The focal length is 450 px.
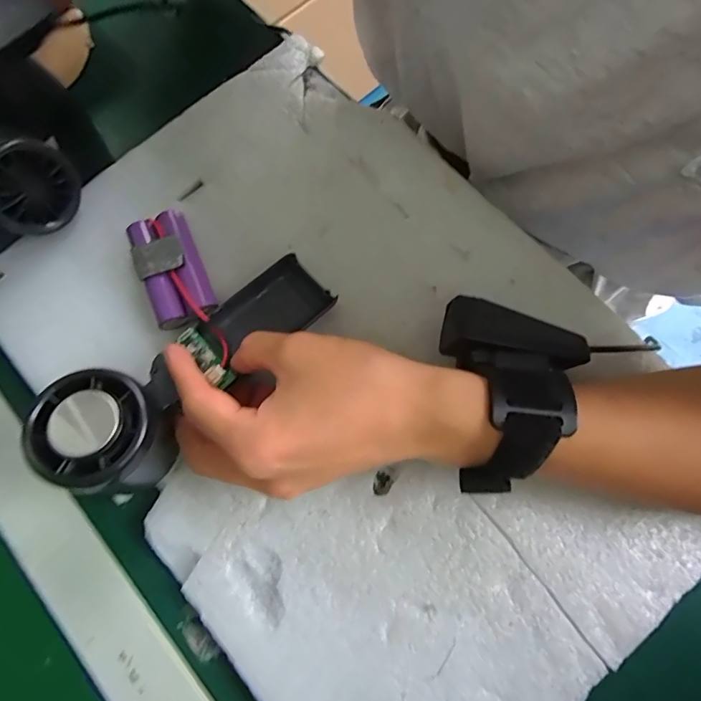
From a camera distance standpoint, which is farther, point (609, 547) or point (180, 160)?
point (180, 160)

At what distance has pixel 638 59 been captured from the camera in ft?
0.545

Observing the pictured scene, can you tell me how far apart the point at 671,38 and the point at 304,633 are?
0.972ft

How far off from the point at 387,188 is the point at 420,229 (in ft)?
0.110

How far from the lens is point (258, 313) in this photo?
0.858 ft

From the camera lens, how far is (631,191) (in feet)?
0.771

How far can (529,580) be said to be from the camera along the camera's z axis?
0.746ft

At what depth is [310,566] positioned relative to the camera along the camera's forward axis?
9.25 inches

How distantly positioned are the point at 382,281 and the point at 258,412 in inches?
4.85

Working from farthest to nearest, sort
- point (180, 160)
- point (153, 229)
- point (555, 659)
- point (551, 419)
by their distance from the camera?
point (180, 160), point (153, 229), point (555, 659), point (551, 419)

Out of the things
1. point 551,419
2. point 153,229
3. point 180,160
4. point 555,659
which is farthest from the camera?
point 180,160

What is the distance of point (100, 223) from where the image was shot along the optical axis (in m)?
0.283

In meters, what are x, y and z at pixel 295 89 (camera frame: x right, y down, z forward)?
(-0.038, -0.180, 0.307)

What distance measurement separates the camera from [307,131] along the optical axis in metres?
0.300

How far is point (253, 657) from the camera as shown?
0.226m

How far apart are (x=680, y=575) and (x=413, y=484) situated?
0.141m

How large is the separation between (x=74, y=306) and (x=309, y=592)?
0.710 feet

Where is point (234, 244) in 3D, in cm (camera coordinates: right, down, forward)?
(-7.4, -6.7, 28.2)

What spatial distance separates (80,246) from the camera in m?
0.280

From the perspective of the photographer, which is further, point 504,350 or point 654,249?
point 654,249

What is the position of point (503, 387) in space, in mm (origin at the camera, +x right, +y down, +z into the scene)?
(66, 16, 192)

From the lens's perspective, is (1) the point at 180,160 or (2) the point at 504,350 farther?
(1) the point at 180,160

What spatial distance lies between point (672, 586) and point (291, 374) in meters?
0.220
